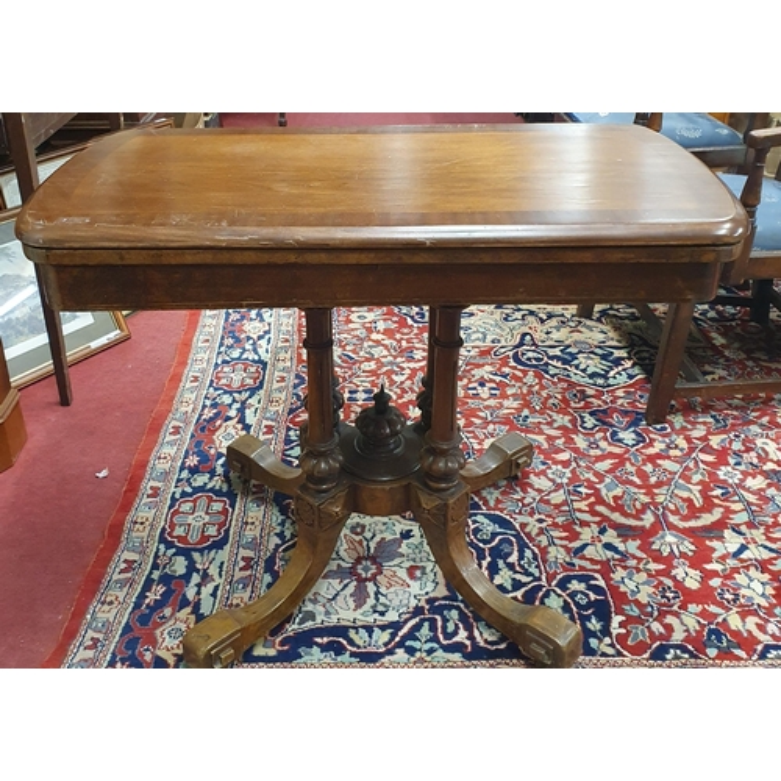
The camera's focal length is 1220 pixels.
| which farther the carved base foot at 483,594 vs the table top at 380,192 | carved base foot |
